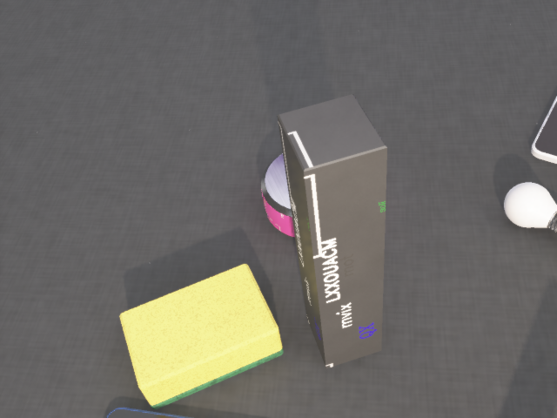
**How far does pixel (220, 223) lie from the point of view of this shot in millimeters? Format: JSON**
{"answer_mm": 524}

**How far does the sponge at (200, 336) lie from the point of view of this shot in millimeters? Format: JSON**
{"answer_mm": 411}

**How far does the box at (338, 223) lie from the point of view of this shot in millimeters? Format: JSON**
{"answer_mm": 312}

